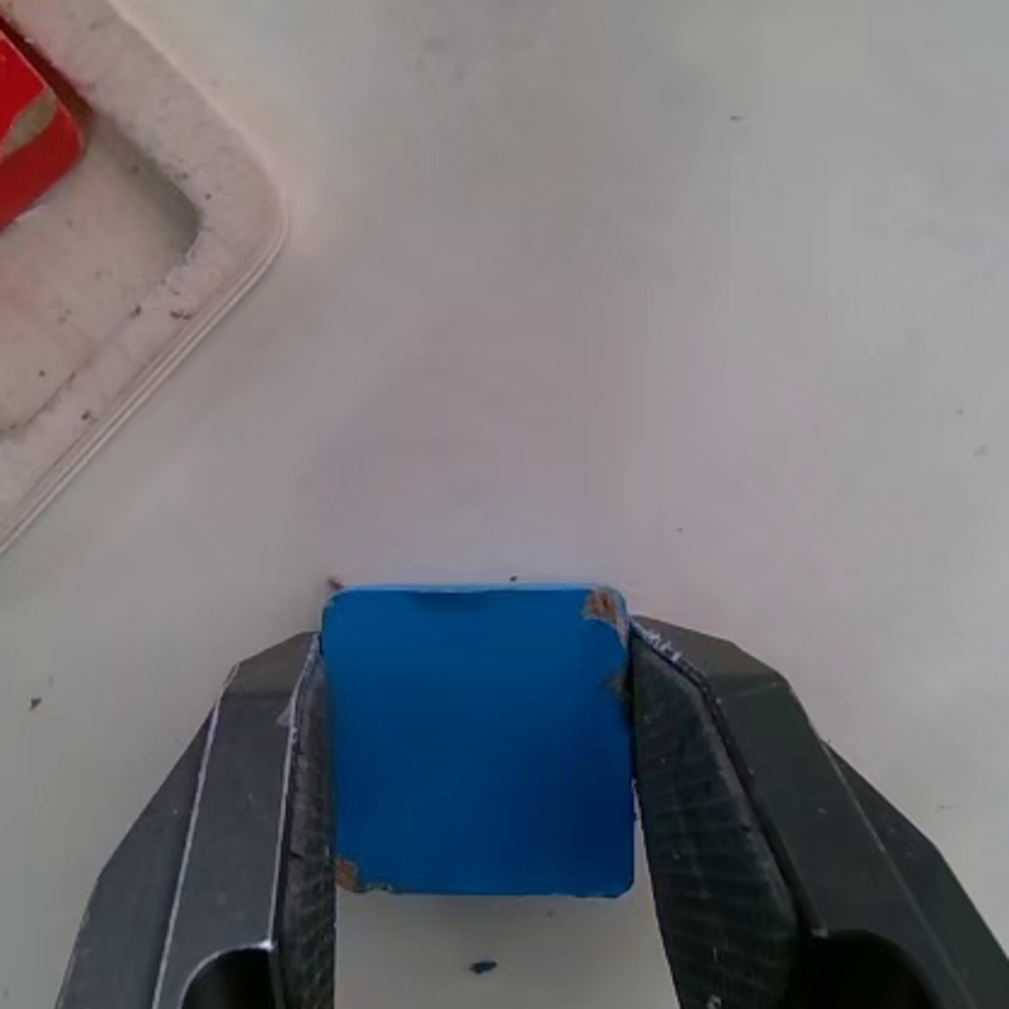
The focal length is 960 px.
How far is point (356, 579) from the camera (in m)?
0.11
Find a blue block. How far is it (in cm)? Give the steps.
Pixel: (480, 700)
Opposite edges: (475, 589), (480, 894)
Size in pixels = √((480 - 475)² + (894 - 589)²) = 305 px
True size ≈ 3.0 cm
Depth = focal length × true size / size in pixels = 960 × 3.0 / 305 = 9.4 cm
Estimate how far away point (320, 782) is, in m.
0.08
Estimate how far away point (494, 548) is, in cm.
10.5
